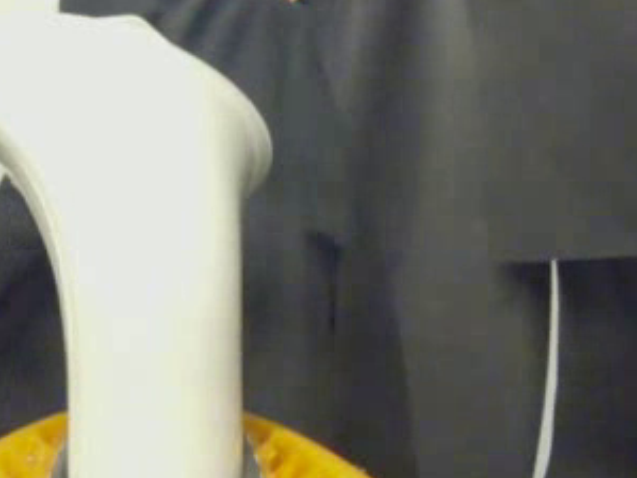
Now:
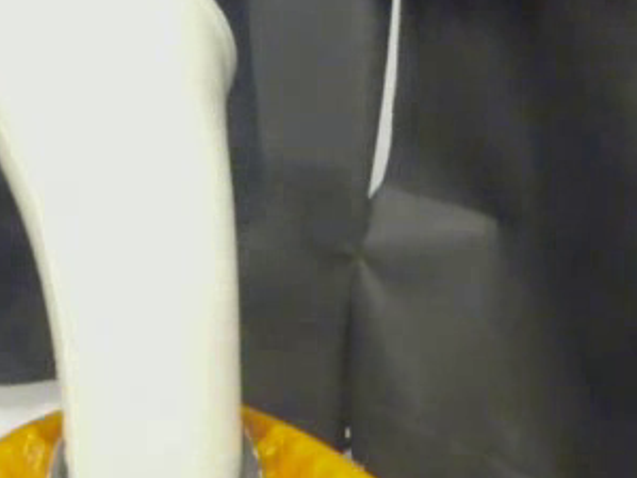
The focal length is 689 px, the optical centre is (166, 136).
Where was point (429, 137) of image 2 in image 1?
[592, 439]
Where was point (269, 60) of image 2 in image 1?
[421, 388]
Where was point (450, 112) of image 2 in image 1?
[627, 421]
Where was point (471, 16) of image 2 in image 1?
out of view
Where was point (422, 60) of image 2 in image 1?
[593, 366]
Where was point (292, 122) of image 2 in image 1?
[450, 446]
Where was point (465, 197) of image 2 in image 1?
out of view
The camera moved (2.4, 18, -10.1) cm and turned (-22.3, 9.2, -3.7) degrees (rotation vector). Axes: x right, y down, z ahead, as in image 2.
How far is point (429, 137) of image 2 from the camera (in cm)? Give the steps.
In image 1: (592, 439)
Lens distortion: too large to triangulate
Estimated depth ≈ 93.3 cm
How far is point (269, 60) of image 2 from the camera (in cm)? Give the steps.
In image 1: (421, 388)
Lens distortion: too large to triangulate
Estimated depth ≈ 105.3 cm
